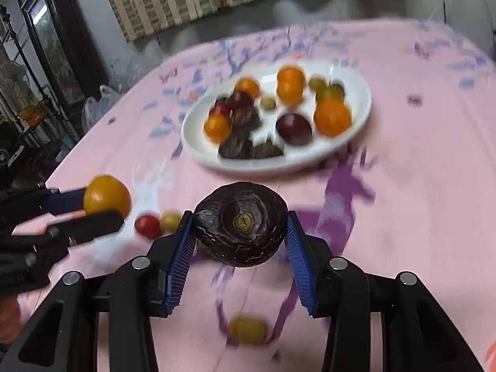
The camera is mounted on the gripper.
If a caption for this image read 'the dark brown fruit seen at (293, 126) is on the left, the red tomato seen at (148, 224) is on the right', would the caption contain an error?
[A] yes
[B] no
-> [A] yes
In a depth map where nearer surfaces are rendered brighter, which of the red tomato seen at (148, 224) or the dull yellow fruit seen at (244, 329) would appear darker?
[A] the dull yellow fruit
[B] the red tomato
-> [B] the red tomato
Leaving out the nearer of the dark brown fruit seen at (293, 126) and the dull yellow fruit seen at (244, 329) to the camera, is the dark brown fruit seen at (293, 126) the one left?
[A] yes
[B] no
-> [A] yes
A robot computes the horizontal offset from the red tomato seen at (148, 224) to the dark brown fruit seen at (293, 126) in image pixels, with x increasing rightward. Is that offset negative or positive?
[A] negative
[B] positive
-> [B] positive
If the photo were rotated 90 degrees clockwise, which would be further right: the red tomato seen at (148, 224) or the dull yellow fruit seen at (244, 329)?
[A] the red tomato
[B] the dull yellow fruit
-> [A] the red tomato
